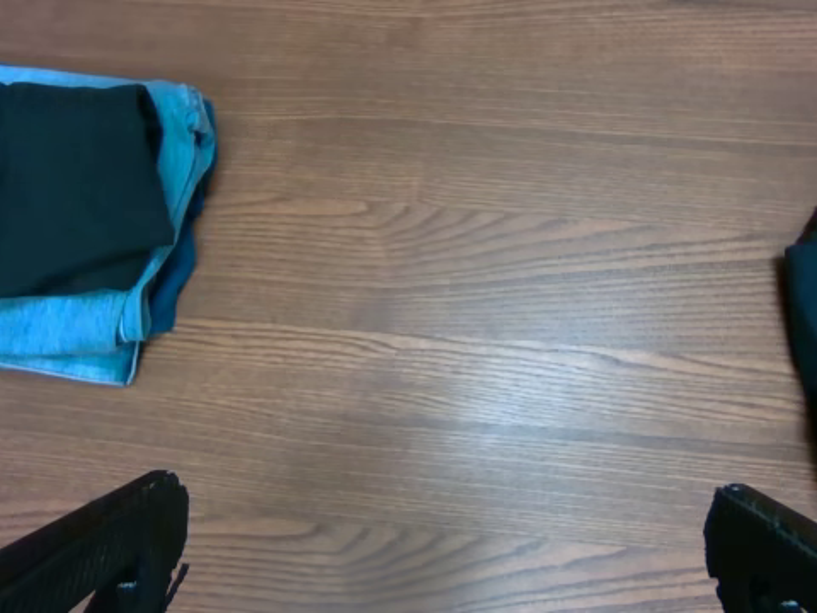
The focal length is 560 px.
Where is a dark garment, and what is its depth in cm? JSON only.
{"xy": [38, 218], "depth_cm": 39.7}
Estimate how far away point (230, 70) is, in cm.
55.2
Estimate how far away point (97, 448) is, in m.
0.466
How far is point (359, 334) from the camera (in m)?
0.491
